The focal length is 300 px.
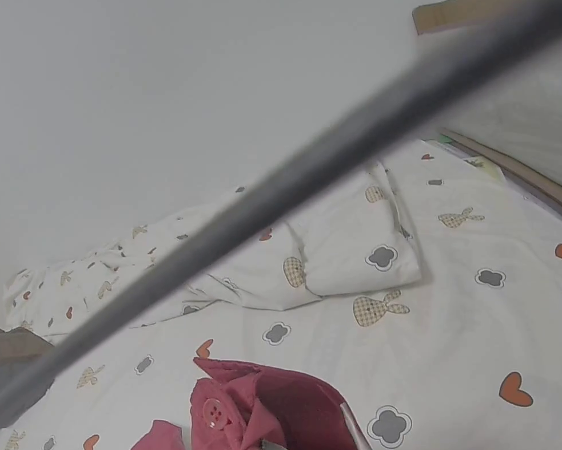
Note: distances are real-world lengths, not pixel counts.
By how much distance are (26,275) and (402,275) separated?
1.539 metres

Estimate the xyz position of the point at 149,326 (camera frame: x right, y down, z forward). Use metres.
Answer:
(-0.302, 0.222, 0.607)

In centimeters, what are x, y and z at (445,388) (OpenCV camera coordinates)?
(18.9, 17.0, 27.4)

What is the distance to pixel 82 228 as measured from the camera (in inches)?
44.12

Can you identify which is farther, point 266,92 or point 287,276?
point 266,92

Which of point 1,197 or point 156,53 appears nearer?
point 156,53

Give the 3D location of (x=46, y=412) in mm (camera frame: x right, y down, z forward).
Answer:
(-542, 396, 457)

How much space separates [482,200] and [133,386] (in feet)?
2.572

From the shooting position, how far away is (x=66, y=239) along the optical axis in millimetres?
1141

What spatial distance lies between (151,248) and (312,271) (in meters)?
0.637

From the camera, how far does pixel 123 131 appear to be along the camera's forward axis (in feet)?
3.210

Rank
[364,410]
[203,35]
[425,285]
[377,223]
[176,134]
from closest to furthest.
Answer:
[364,410]
[425,285]
[377,223]
[203,35]
[176,134]

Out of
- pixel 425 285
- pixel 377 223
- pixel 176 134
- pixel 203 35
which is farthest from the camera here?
pixel 176 134

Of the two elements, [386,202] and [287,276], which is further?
[386,202]

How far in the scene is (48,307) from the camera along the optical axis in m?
0.913

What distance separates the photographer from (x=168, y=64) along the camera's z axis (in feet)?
2.965

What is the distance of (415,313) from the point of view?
1.265 ft

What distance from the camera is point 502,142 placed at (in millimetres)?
624

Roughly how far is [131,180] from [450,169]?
40.81 inches

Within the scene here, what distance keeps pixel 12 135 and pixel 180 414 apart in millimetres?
1289

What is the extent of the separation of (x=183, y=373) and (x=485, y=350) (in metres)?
0.454

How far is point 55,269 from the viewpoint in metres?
1.052

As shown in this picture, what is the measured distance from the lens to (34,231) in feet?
3.665
